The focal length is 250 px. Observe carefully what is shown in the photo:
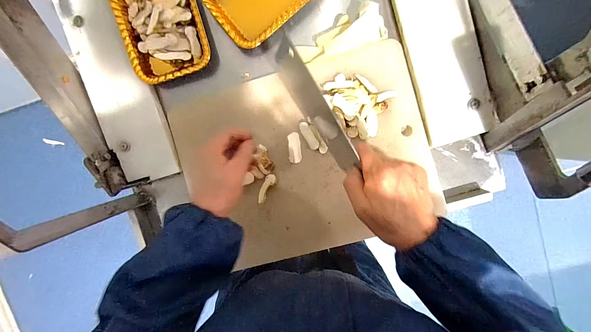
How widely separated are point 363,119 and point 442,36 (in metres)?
0.162

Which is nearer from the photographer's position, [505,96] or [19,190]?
[505,96]

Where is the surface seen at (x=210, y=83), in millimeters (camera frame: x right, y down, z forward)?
(-142, -138, 424)

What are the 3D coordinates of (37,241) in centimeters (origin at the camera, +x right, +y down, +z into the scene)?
(-28.3, 8.3, 27.7)

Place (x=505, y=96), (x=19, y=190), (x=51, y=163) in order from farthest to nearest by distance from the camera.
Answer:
(x=51, y=163)
(x=19, y=190)
(x=505, y=96)

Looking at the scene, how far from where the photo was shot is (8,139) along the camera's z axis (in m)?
0.371

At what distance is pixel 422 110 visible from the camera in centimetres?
38.6

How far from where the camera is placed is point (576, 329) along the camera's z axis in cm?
178.8

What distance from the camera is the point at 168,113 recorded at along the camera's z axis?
1.369 ft

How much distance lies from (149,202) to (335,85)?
371mm

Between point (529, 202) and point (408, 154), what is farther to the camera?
point (529, 202)

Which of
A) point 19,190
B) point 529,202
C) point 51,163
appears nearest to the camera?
point 19,190

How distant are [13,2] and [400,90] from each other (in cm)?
55.6

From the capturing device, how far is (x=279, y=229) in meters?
0.401

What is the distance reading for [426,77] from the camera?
1.237 feet

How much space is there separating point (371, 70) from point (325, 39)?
85mm

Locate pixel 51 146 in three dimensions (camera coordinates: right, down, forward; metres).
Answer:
(-0.410, -0.033, 0.424)

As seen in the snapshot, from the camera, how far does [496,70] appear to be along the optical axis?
1.150 feet

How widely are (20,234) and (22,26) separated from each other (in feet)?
0.940

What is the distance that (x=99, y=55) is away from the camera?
406 mm

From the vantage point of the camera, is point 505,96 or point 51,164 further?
point 51,164

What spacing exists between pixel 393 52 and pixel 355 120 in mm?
125

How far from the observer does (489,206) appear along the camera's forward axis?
122.6cm
